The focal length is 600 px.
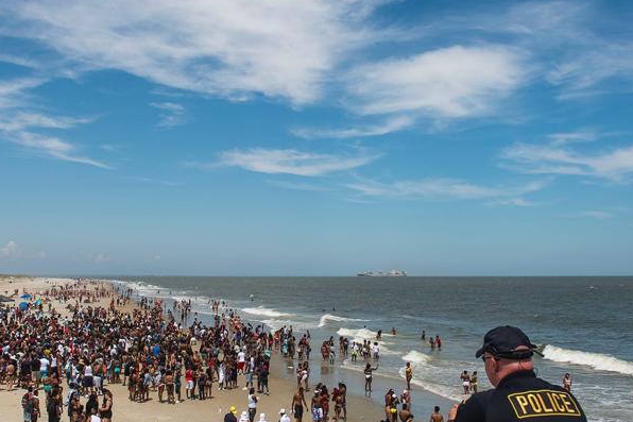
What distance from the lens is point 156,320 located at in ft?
157

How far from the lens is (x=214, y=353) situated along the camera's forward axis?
3140cm

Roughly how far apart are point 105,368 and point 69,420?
822 centimetres

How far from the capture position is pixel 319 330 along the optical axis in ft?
189

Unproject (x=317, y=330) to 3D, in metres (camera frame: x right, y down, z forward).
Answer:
(-0.07, 11.41, 57.57)

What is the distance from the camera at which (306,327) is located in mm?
59325

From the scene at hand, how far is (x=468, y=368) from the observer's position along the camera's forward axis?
3709cm

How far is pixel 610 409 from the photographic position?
25.8 metres

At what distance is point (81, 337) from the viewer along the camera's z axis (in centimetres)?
3452

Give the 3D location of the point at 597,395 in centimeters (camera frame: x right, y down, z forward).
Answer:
(1289, 858, 2911)

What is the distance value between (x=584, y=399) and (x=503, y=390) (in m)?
28.7

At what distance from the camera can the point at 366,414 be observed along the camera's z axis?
24889mm

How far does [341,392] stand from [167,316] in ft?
145

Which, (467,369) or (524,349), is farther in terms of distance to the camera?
(467,369)

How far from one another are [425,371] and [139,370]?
17.7 meters

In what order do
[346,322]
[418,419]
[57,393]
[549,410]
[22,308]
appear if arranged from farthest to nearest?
[346,322], [22,308], [418,419], [57,393], [549,410]

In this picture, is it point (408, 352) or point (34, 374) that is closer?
point (34, 374)

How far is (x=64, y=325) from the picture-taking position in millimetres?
42394

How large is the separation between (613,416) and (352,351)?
785 inches

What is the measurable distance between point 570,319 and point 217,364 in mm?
56985

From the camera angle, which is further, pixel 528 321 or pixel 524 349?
pixel 528 321

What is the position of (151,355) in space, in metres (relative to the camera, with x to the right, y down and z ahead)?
(-8.45, 7.39, 29.96)

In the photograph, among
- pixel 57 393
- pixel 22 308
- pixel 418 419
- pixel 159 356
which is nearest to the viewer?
pixel 57 393
